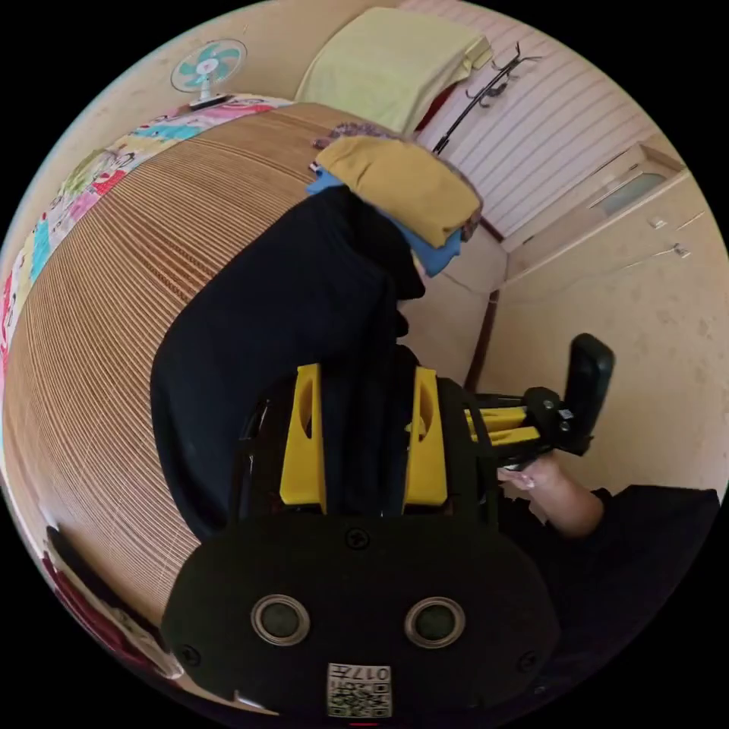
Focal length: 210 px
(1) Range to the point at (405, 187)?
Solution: 14.3in.
